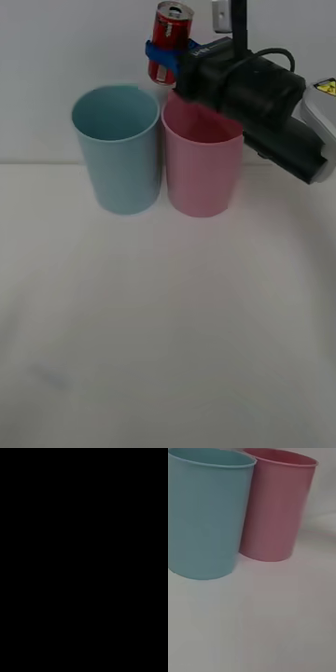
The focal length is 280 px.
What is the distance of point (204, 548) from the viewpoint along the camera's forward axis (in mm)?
470

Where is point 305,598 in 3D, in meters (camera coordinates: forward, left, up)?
(0.498, -0.094, -0.067)

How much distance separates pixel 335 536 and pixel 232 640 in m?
0.500

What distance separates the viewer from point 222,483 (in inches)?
16.35

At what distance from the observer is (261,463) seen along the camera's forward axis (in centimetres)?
49.4

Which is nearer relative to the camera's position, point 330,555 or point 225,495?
point 225,495

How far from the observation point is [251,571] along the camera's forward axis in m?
0.551

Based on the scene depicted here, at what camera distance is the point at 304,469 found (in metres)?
0.508

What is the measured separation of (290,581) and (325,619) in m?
0.108

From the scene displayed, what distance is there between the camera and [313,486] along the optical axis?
81.4cm

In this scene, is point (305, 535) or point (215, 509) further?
point (305, 535)

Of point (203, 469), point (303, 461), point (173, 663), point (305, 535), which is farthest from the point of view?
point (305, 535)

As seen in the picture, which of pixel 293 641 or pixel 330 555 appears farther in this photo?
pixel 330 555

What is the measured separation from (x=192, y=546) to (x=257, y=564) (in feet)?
0.532

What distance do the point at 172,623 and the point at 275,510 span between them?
0.283m

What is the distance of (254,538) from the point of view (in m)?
0.574

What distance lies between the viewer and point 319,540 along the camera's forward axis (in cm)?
73.9

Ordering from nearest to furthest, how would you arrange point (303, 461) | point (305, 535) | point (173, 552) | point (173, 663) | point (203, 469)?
1. point (173, 663)
2. point (203, 469)
3. point (173, 552)
4. point (303, 461)
5. point (305, 535)

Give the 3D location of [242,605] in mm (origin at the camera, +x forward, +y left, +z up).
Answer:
(458, 17, -72)

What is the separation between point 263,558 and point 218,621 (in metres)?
0.213

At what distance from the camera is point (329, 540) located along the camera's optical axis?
2.467 ft

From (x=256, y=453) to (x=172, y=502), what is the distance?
0.831 ft

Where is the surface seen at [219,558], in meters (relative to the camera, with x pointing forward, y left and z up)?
(0.490, 0.058, 0.004)
